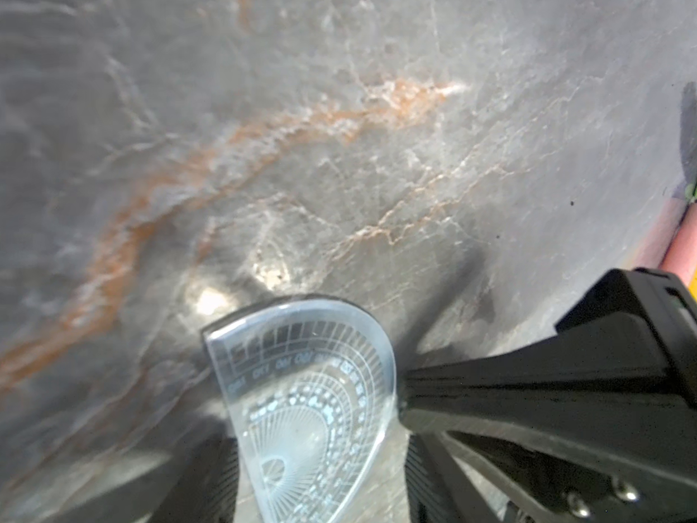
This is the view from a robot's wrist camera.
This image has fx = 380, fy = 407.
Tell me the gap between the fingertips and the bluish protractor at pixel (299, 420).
Approximately 1.6cm.
